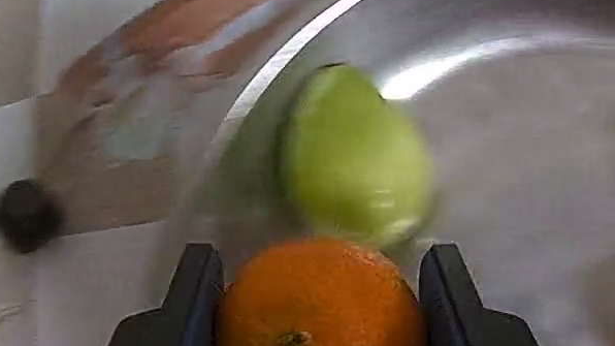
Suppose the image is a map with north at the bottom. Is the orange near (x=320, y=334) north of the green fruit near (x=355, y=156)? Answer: yes
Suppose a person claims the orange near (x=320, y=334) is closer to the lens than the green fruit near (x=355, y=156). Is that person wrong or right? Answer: right
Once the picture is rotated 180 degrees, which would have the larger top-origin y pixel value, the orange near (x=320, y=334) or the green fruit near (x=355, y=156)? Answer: the green fruit
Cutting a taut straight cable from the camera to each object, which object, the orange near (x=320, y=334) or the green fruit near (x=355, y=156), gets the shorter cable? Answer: the orange
